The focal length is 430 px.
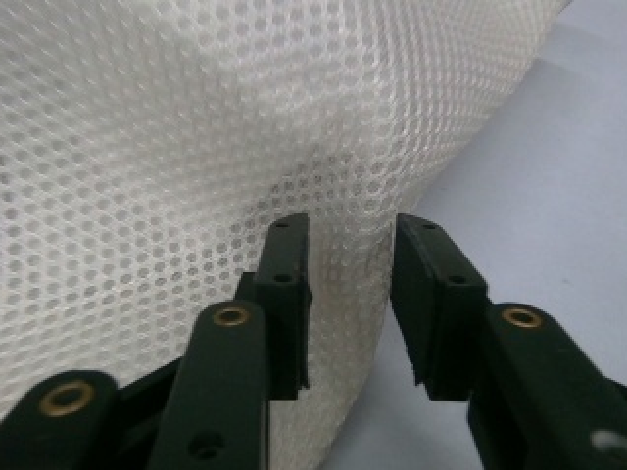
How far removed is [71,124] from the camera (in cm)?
9.9

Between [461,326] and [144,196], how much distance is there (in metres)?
0.08

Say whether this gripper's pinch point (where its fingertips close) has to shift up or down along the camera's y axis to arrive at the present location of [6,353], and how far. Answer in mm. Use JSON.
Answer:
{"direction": "down", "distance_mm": 20}

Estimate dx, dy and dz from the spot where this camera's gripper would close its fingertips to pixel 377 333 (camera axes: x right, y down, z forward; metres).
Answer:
(0.006, 0.017, -0.013)

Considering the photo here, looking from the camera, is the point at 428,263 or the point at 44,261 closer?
the point at 428,263

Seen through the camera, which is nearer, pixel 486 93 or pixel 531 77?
pixel 486 93

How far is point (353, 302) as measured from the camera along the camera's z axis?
99mm

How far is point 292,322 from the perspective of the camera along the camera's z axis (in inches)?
2.77

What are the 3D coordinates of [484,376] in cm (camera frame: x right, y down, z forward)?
(2.7, 2.2, 6.6)

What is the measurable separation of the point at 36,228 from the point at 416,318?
0.298 feet

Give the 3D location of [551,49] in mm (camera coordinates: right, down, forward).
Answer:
(116, -90, 205)

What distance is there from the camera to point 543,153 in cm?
16.9

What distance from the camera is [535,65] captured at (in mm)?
198

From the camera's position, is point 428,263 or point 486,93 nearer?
point 428,263

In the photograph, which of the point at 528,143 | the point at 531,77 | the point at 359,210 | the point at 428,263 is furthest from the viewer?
the point at 531,77

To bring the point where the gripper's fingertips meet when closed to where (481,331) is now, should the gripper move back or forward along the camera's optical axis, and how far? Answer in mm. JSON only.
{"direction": "back", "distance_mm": 45}

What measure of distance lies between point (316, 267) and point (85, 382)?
0.06 m

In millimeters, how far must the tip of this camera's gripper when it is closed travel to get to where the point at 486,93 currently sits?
58

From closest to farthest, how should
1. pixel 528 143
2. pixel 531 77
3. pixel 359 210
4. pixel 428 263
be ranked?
pixel 428 263
pixel 359 210
pixel 528 143
pixel 531 77

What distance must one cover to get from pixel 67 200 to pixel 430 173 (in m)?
0.09

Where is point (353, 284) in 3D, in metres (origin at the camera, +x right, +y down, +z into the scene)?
(0.009, 0.012, 0.099)

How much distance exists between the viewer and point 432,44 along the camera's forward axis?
0.313 feet

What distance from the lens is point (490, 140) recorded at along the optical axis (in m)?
0.17

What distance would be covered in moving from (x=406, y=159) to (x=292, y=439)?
6.7cm

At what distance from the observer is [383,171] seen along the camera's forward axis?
9.5 cm

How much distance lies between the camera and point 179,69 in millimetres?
97

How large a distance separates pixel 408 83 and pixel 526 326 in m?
0.06
